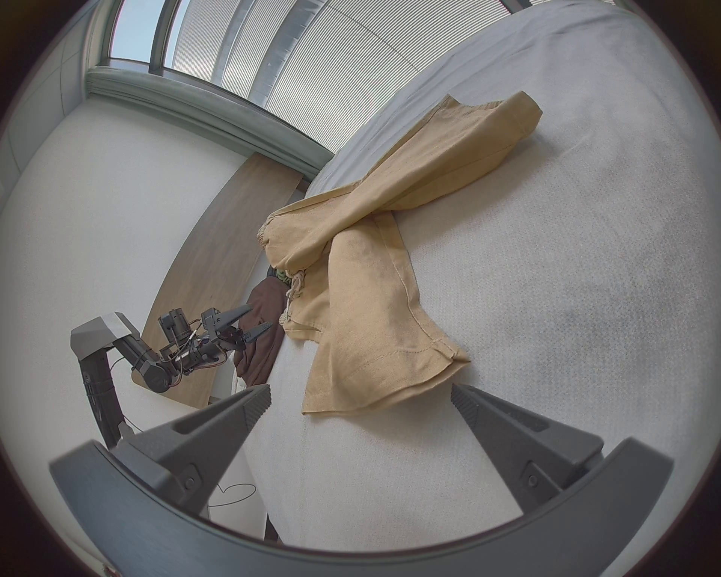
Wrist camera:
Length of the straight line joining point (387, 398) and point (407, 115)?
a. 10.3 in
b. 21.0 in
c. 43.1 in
b.
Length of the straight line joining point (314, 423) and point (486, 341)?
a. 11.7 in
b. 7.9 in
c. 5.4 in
b.
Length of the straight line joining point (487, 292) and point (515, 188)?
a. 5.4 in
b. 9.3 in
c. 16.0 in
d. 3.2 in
d.
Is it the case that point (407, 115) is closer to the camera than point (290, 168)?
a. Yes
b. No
a.
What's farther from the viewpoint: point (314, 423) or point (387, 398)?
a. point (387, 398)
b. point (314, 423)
b.
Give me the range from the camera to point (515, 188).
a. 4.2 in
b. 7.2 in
a.
